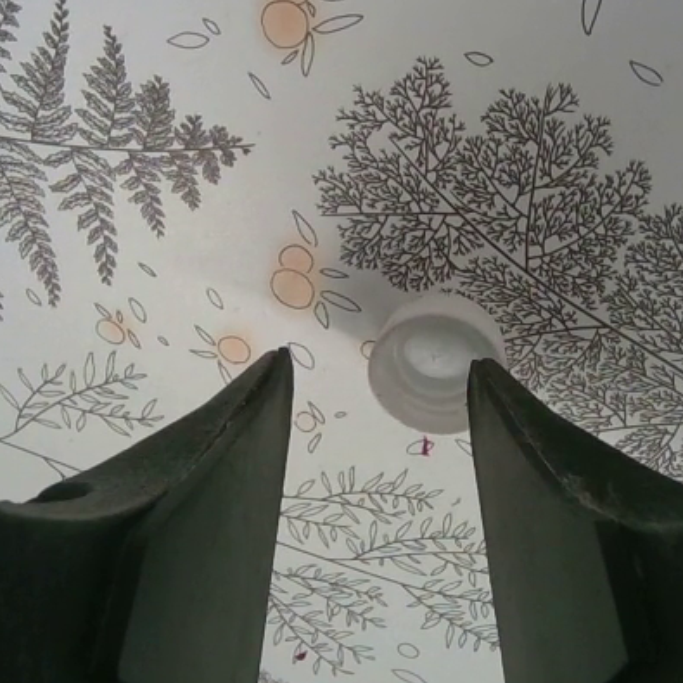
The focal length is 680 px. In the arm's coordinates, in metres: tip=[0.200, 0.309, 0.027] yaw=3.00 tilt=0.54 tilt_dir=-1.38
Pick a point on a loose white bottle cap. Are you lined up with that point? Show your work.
Loose white bottle cap: at (434, 363)
Where the gripper would land: (390, 343)
Offset right in the image ~ 0.011 m
Offset up in the image ~ -0.005 m
Image right, in the arm's axes = (cos(yaw), sin(yaw)) = (cos(3.00), sin(3.00)) = (-0.990, 0.141)
Image up, in the arm's axes = (-sin(yaw), cos(yaw)) = (-0.141, -0.990)
Move = offset right * image right + offset up * image up = 0.011 * (-0.990, 0.141) + (-0.005) * (-0.141, -0.990) = (-0.010, 0.007) m
Target = tip + move = (0.200, 0.309) + (-0.010, 0.007) = (0.190, 0.316) m
Length of the move = sqrt((-0.010)**2 + 0.007**2) = 0.012 m
Lined up (within 0.02 m)? 0.012 < 0.02, so yes
